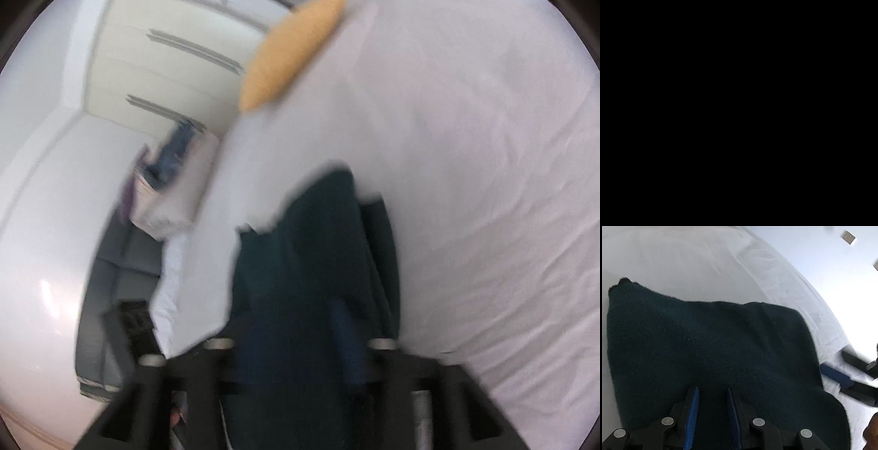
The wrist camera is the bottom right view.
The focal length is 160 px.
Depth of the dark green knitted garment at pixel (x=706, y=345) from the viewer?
Around 140 millimetres.
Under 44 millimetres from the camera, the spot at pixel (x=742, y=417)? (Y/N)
N
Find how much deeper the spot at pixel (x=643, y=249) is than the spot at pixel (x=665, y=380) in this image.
Around 80 millimetres, I think.
